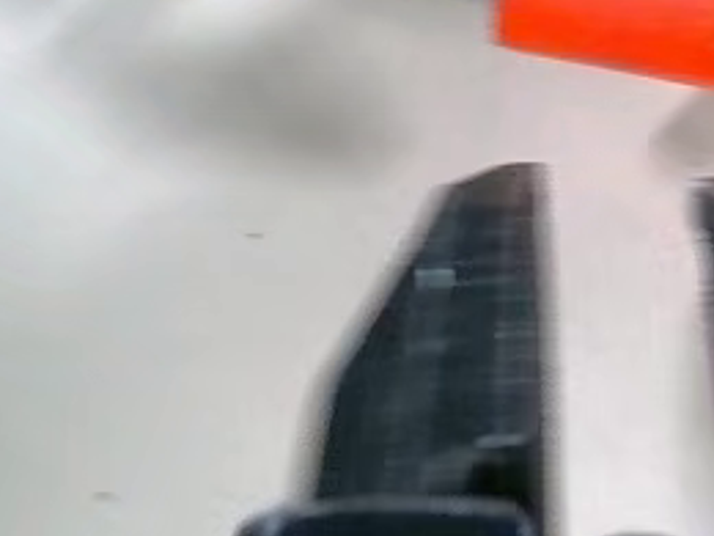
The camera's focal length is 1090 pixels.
The z-distance from the camera to the surface at column 572, row 23 is 95 mm.
The z-distance from the camera to the surface at column 429, row 67 is 150 mm.
The surface at column 251, row 103 is at a depth of 158 mm.
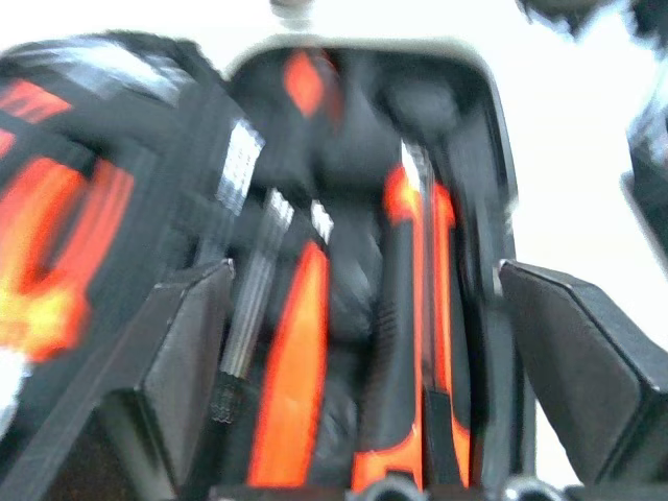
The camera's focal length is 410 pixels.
The z-distance from the camera to the surface at column 397, row 252 is 148 mm.
The z-distance from the camera to the surface at column 423, row 123 is 181 mm.
The surface at column 313, row 360 is at a depth of 132 mm.
